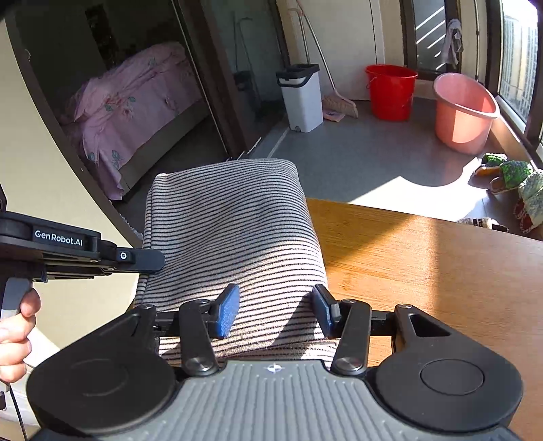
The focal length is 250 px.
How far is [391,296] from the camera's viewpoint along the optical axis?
8.28 inches

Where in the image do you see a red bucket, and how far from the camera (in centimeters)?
(390, 91), 123.7 centimeters

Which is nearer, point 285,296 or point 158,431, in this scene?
point 158,431

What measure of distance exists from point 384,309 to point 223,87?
1157 millimetres

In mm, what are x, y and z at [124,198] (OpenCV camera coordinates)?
(-928, -197, 1346)

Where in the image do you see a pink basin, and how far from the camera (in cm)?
(465, 112), 89.7 cm

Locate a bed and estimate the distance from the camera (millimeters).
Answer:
(129, 108), 1144 millimeters

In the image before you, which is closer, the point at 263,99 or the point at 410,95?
the point at 410,95

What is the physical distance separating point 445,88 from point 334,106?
0.764 m

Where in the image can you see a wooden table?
(441, 271)

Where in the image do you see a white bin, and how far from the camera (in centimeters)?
[301,98], 128.9 centimeters

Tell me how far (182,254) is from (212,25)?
109.8 cm

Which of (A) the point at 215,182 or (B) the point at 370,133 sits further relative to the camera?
(B) the point at 370,133

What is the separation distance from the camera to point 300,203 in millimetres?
227

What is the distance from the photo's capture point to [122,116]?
1120 mm

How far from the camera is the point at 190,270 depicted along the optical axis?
0.630 feet

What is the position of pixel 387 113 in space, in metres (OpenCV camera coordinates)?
(0.703, -0.745, 1.366)

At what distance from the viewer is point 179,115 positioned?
5.116ft

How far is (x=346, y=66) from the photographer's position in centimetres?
146.3

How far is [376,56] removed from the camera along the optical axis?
1352 mm

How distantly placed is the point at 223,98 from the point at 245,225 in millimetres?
1097

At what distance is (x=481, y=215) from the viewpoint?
0.810m
